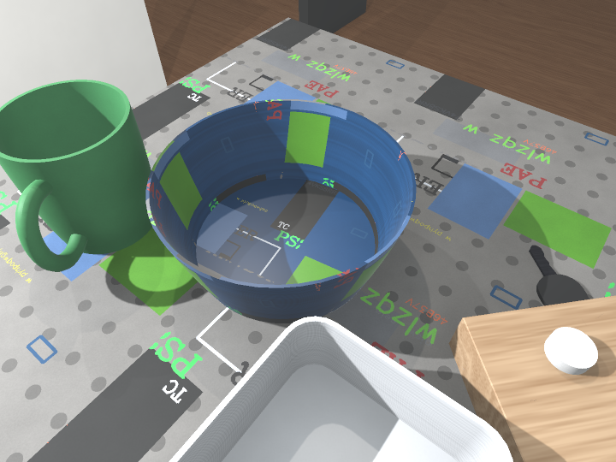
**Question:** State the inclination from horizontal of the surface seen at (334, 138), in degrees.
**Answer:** 76

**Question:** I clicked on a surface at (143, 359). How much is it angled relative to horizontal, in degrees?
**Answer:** 0

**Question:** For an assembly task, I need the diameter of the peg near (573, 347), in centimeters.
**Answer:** 2.1

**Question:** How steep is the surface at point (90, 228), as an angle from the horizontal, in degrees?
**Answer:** 85

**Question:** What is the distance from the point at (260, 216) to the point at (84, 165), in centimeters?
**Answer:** 11.5

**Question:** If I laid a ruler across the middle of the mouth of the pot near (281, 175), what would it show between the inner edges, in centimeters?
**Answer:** 14.6

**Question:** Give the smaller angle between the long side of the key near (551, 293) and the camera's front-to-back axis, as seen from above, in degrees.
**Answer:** 8

